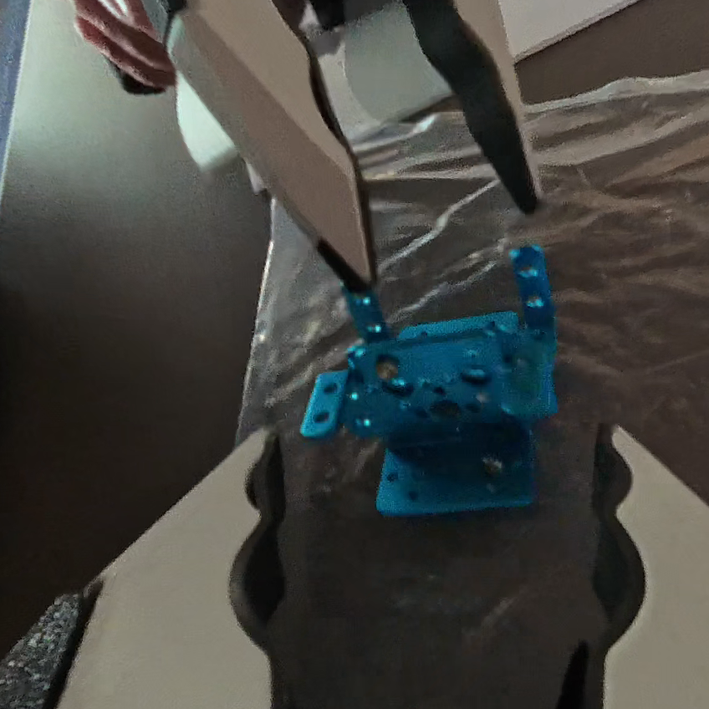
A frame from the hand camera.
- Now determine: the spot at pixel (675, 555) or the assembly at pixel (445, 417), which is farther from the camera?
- The assembly at pixel (445, 417).
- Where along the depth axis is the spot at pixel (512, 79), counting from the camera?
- 19.4 centimetres.
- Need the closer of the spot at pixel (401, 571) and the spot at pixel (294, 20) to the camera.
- The spot at pixel (401, 571).
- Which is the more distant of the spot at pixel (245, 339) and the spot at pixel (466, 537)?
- The spot at pixel (245, 339).
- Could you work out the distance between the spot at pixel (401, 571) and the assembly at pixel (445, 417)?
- 4.5 centimetres.
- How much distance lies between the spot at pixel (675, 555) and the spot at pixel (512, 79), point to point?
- 14.6 centimetres.
